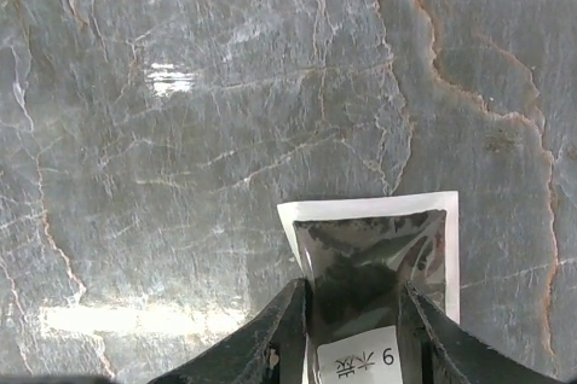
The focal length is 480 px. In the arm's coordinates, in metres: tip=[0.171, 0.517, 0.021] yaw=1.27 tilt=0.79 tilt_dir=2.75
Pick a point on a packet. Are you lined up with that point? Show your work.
Packet: pixel (357, 248)
Spot straight below the gripper: (349, 288)
Gap right in the picture ≈ 0.003 m
Gap up in the picture ≈ 0.014 m
Picture right, in the arm's axes = (cos(yaw), sin(yaw)) = (cos(1.27), sin(1.27)) = (0.296, 0.955)
Picture up, in the arm's axes = (-sin(yaw), cos(yaw)) = (-0.955, 0.296)
Move = gap right × picture right + gap up × picture up = 0.003 × (0.296, 0.955) + 0.014 × (-0.955, 0.296) = (-0.012, 0.007) m
Target = tip + move = (0.171, 0.517) + (-0.012, 0.007) = (0.159, 0.524) m
Length of the move = √((-0.012)² + 0.007²) = 0.014 m
Lined up (within 0.02 m)? 0.014 < 0.02, so yes
